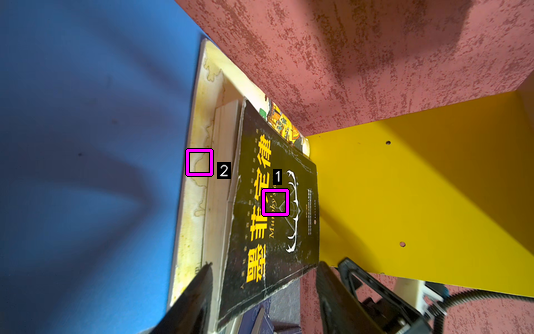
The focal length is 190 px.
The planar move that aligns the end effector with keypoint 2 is 1.8 inches left and 1.1 inches up.
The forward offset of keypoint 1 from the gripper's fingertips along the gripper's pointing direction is 3.3 inches.
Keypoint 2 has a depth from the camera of 5.4 inches.
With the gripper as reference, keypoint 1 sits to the right.
